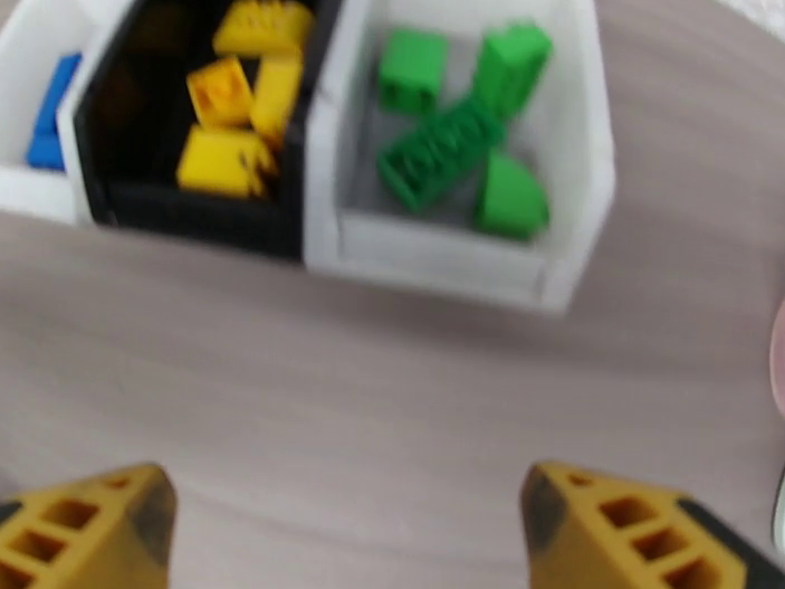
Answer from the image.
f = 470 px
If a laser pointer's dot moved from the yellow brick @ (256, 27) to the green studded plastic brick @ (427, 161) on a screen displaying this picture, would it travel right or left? right
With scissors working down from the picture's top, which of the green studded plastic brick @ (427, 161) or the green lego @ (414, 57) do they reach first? the green lego
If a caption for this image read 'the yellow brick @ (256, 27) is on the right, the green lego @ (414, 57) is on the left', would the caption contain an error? yes
